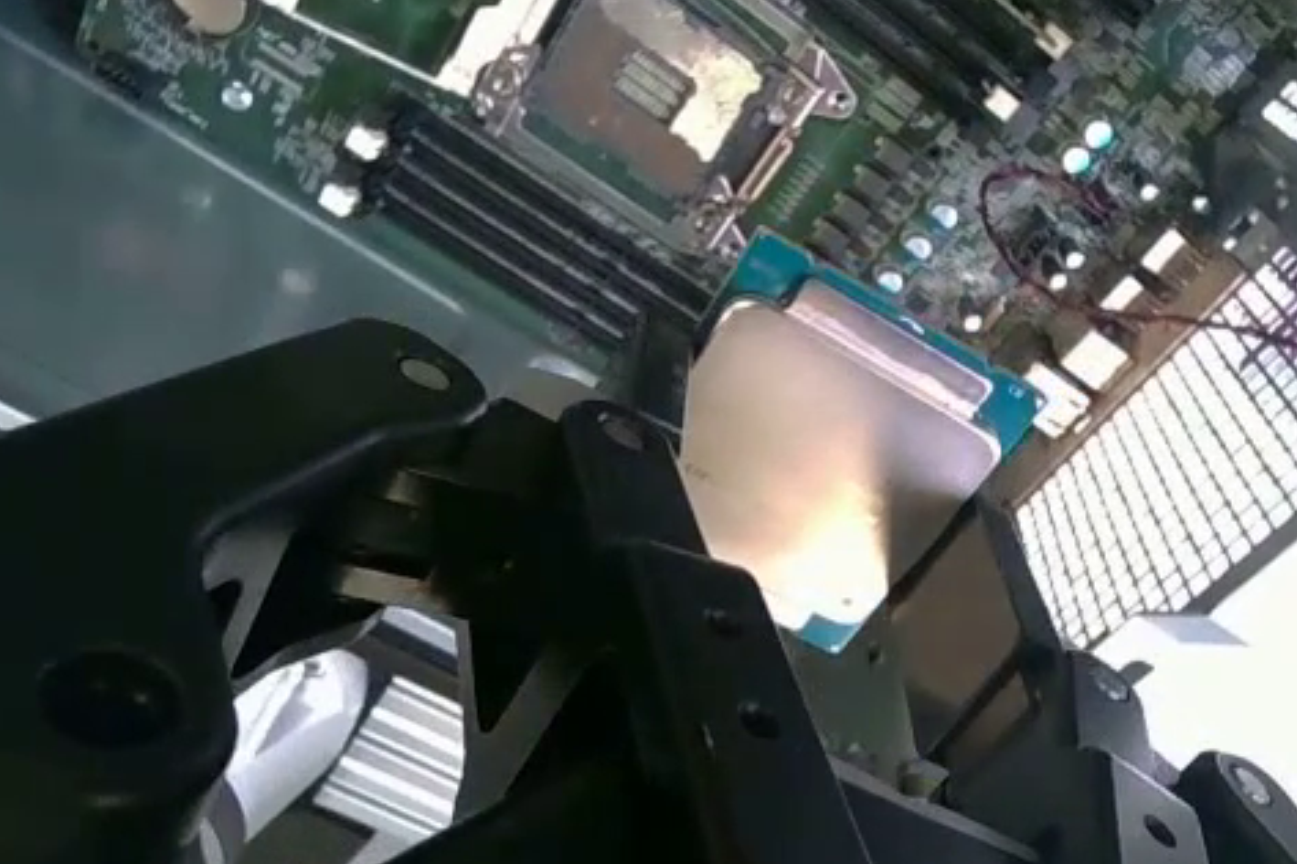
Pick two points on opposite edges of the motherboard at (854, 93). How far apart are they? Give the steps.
Real size ≈ 32.3 cm
Edges: (138, 93), (1243, 93)
Apparent size = 1243 - 138 = 1105 px
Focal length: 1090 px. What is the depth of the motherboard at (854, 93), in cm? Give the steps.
Depth = focal length × real size / apparent size = 1090 × 32.3 / 1105 = 31.9 cm
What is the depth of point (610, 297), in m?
0.348
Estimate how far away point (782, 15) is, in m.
0.300
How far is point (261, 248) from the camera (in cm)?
30.7
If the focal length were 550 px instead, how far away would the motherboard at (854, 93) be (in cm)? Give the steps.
Depth = focal length × real size / apparent size = 550 × 32.3 / 1105 = 16.1 cm
